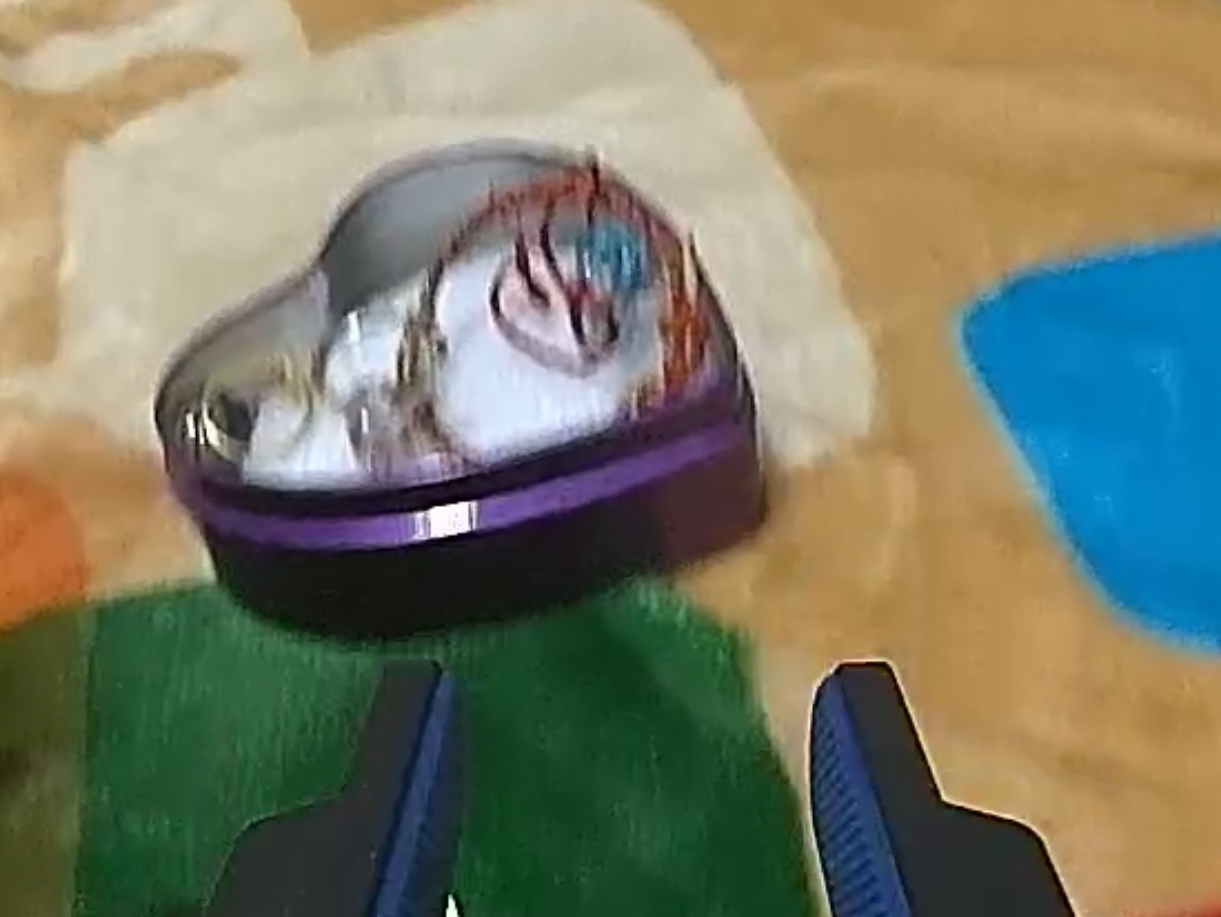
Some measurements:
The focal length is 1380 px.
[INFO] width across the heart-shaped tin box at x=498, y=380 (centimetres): 9.5
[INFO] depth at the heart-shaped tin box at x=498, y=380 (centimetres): 23.8
